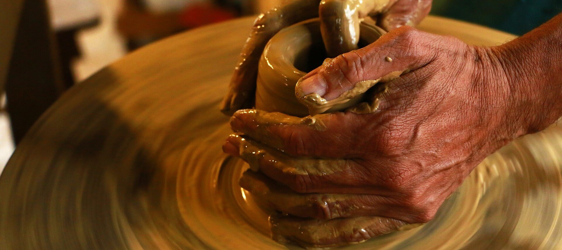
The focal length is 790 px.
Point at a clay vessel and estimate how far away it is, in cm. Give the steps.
Pixel: (296, 64)
Edge pixels: (255, 99), (365, 23)
Size in pixels = √((365 − 255)² + (99 − 23)²) = 134 px
Actual size ≈ 9.5 cm
Distance = focal length × actual size ÷ size in pixels = 790 × 9.5 ÷ 134 = 56.0 cm
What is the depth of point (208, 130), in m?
0.670
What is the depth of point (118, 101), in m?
0.694
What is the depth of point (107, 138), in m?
0.648
